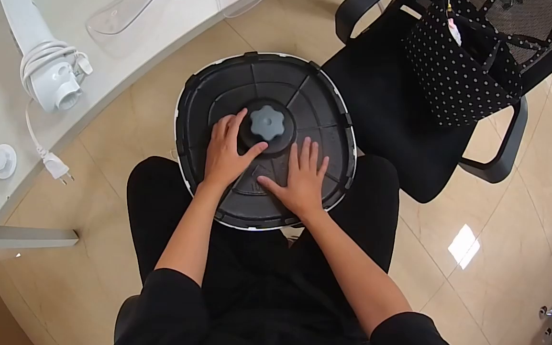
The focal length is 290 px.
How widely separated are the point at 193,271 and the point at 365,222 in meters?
0.405

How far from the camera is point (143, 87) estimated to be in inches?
43.98

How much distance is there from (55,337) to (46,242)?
19.55 inches

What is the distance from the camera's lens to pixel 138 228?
570mm

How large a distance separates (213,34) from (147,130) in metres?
0.509

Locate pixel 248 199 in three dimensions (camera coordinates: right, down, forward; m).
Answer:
(-0.056, 0.056, 0.606)

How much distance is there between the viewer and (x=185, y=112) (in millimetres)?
604

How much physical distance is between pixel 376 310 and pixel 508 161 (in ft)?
1.750

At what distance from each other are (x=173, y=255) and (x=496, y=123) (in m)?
1.807

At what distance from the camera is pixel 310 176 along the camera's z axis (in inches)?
24.31

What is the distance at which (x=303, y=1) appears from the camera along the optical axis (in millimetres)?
1237

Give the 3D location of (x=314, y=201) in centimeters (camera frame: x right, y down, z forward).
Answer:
(7.6, 5.8, 58.4)

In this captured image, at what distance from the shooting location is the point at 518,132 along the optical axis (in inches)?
23.13

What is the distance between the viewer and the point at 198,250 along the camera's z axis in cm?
44.2

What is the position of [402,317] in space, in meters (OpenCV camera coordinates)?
(0.177, 0.204, 0.347)

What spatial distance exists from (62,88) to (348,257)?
1.559 ft

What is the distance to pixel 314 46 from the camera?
119.2 centimetres

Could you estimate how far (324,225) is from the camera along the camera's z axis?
53.1 centimetres
